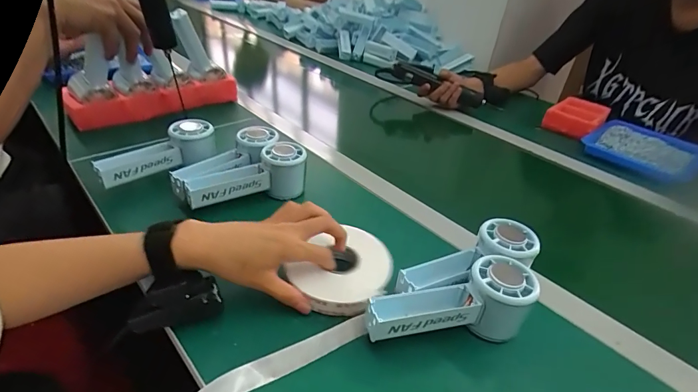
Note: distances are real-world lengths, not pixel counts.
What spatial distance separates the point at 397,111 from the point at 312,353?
708 mm

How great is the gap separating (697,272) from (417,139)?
0.835 metres

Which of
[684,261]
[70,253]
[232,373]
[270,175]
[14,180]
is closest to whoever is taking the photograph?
[232,373]

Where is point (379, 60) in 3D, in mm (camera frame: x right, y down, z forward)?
(84, -371, 1046)

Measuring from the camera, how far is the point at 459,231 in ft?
1.644

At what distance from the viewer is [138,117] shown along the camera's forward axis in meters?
0.642

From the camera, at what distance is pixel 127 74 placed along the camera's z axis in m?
0.628

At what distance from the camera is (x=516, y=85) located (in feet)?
3.392

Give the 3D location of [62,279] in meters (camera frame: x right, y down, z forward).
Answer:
(-0.249, 0.073, 0.334)

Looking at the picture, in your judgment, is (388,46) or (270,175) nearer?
(270,175)

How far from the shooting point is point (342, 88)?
107.5cm

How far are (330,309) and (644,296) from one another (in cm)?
122.2

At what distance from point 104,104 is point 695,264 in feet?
4.660

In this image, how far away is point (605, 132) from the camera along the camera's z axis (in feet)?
2.560

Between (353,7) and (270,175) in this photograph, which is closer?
(270,175)

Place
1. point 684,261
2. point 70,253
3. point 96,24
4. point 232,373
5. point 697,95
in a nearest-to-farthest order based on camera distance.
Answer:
point 232,373 < point 70,253 < point 96,24 < point 697,95 < point 684,261

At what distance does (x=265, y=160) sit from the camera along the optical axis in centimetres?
48.2

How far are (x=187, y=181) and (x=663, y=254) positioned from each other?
4.153ft

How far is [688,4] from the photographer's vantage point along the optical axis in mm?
795

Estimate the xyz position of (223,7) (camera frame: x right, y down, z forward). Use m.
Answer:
(-0.502, -0.755, 1.537)

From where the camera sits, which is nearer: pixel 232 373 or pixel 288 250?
pixel 232 373

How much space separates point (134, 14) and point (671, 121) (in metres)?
1.098

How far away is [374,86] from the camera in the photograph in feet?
3.151
